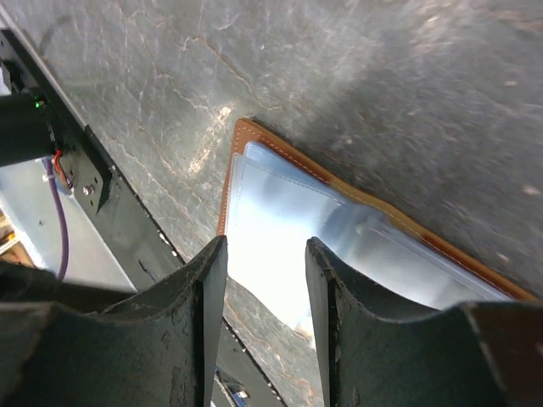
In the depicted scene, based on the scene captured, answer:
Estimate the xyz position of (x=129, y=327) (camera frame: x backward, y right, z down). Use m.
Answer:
(-0.043, -0.018, 0.016)

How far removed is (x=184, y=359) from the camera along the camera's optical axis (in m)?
0.07

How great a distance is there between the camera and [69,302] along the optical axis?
114 mm

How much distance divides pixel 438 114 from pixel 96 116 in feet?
0.88

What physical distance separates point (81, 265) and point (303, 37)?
463 millimetres

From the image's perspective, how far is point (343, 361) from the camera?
0.07 m

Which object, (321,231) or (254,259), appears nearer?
(321,231)

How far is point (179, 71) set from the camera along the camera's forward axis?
0.623 feet

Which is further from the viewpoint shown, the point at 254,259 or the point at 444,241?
the point at 254,259

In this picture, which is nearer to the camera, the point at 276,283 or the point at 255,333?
the point at 276,283

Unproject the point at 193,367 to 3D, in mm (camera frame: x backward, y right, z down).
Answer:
(-77, -18, 38)

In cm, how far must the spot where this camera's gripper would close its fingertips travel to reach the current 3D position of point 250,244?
4.6

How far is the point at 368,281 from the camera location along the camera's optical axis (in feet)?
0.31

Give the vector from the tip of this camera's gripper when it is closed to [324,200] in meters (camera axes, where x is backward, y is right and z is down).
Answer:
(0.000, 0.026, -0.019)

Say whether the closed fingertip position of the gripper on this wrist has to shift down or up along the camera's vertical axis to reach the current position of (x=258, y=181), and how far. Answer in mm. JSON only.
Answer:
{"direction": "up", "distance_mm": 30}

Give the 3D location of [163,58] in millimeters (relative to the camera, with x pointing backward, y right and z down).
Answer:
(-195, -63, -86)

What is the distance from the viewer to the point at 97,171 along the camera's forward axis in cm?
29.4

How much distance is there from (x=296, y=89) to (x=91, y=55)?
0.19 m

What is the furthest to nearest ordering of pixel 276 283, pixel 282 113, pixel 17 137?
pixel 17 137 > pixel 276 283 > pixel 282 113

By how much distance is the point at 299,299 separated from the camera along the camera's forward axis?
187 millimetres

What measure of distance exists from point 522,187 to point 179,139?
0.593 ft

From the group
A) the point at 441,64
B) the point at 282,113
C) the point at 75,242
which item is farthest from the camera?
the point at 75,242

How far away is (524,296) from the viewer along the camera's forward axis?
114mm

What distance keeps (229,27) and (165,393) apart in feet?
0.50

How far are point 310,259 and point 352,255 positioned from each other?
0.106 feet

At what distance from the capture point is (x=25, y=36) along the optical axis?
0.32 m

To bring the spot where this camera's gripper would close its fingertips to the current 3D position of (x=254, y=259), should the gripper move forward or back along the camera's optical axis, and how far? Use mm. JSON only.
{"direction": "forward", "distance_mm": 49}
